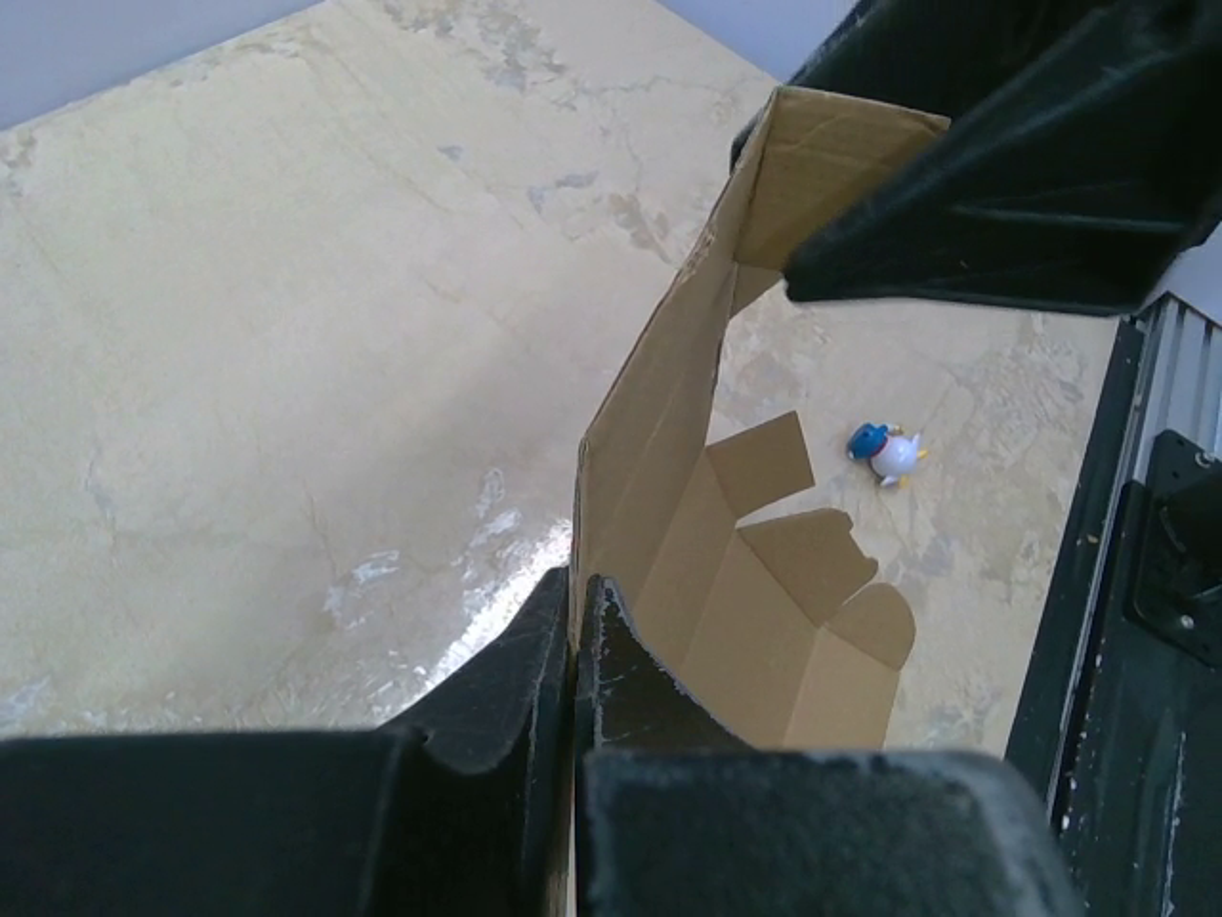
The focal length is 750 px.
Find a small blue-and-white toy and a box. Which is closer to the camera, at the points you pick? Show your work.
Small blue-and-white toy: at (881, 444), depth: about 48.9 cm
Box: at (766, 616), depth: about 36.0 cm
Comparison: 36.0 < 48.9
Answer: box
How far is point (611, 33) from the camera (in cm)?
68.2
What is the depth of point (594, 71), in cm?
64.3
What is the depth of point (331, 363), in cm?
42.8
